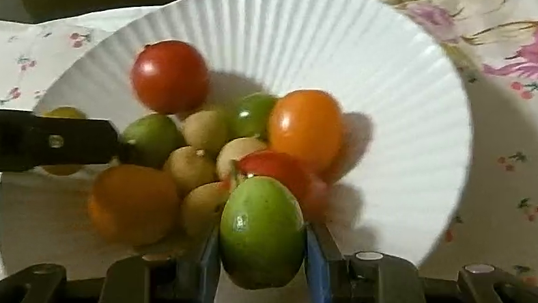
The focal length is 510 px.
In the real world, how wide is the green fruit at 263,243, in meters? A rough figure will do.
Roughly 0.02 meters.
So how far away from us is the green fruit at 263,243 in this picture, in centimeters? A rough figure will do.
I'd say 13 centimeters.
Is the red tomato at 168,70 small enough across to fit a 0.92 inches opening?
No
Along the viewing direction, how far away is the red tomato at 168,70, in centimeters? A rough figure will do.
I'd estimate 24 centimeters.
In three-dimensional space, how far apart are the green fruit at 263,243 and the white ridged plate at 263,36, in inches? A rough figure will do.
Roughly 6 inches in a straight line.
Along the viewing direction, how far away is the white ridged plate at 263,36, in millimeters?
About 272 millimeters from the camera.
